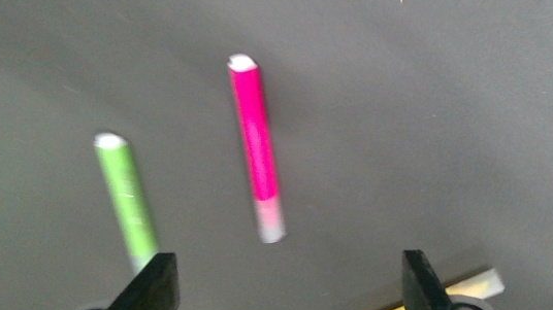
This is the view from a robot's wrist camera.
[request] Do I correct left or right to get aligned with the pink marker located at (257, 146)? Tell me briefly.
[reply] Confirmed: left.
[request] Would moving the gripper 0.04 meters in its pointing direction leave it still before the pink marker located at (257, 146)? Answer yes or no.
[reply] Yes
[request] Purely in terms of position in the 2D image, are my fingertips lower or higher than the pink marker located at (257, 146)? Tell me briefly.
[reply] The fingertips are lower in the 2D image.
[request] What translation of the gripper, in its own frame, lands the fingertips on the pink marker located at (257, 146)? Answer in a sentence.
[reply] Shift 0.028 meters left, 0.042 meters up and 0.096 meters forward.
